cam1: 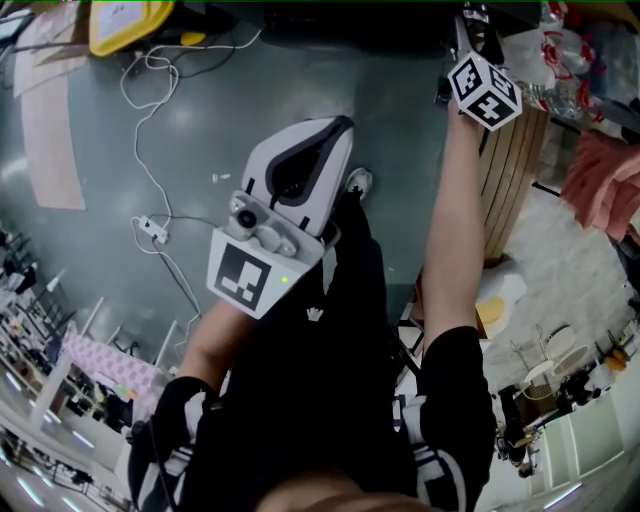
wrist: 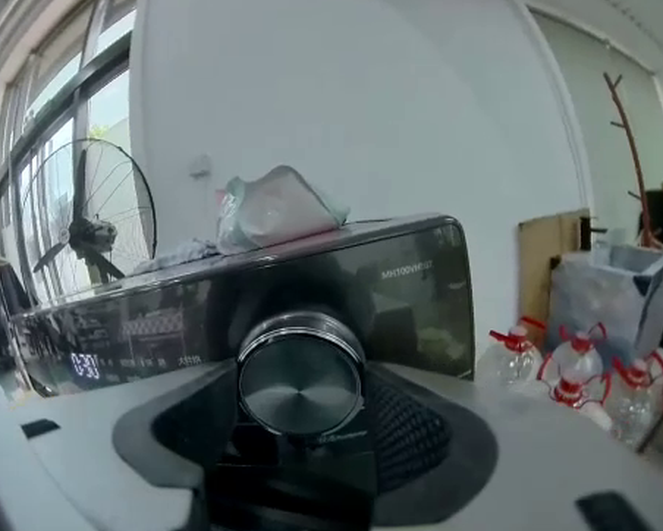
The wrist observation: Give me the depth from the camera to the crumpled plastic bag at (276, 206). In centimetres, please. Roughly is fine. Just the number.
23

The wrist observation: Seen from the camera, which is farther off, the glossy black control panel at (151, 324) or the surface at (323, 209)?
surface at (323, 209)

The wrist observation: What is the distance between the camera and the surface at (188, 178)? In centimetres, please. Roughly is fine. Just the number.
88

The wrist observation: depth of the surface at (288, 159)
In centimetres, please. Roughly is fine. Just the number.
89

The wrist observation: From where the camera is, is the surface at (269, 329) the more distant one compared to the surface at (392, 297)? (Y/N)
N.

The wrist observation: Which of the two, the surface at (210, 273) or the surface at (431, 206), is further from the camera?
surface at (431, 206)

